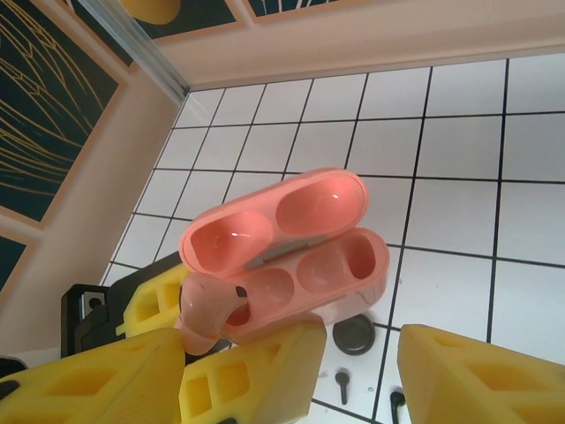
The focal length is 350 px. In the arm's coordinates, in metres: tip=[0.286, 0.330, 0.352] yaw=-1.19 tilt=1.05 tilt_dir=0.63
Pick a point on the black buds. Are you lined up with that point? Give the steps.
Black buds: pixel (342, 382)
Spot straight below the gripper: (301, 349)
Gap right in the picture ≈ -0.079 m (as if seen from straight overhead; perspective puts the point's pixel right of the landing spot)
Gap up in the picture ≈ 0.020 m (as if seen from straight overhead; perspective puts the point's pixel below the landing spot)
Picture right, in the arm's axes = (cos(yaw), sin(yaw)) = (cos(-1.19), sin(-1.19)) = (0.372, -0.928)
Picture up, in the arm's axes = (-sin(yaw), cos(yaw)) = (0.928, 0.372)
Move = gap right * picture right + gap up * picture up = -0.079 * (0.372, -0.928) + 0.020 * (0.928, 0.372) = (-0.011, 0.081) m
New position = tip + move = (0.286, 0.330) + (-0.011, 0.081) = (0.275, 0.411) m
Distance to move = sqrt((-0.011)^2 + 0.081^2) = 0.082 m
Lined up (within 0.02 m)? 0.082 >= 0.02, so no
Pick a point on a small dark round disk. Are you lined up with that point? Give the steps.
Small dark round disk: pixel (355, 335)
Spot straight below the gripper: (301, 349)
Gap right in the picture ≈ -0.055 m (as if seen from straight overhead; perspective puts the point's pixel right of the landing spot)
Gap up in the picture ≈ 0.066 m
Picture right, in the arm's axes = (cos(yaw), sin(yaw)) = (cos(-1.19), sin(-1.19)) = (0.372, -0.928)
Picture up, in the arm's axes = (-sin(yaw), cos(yaw)) = (0.928, 0.372)
Move = gap right * picture right + gap up * picture up = -0.055 * (0.372, -0.928) + 0.066 * (0.928, 0.372) = (0.041, 0.076) m
New position = tip + move = (0.286, 0.330) + (0.041, 0.076) = (0.327, 0.406) m
Distance to move = sqrt(0.041^2 + 0.076^2) = 0.086 m
Lined up (within 0.02 m)? 0.086 >= 0.02, so no
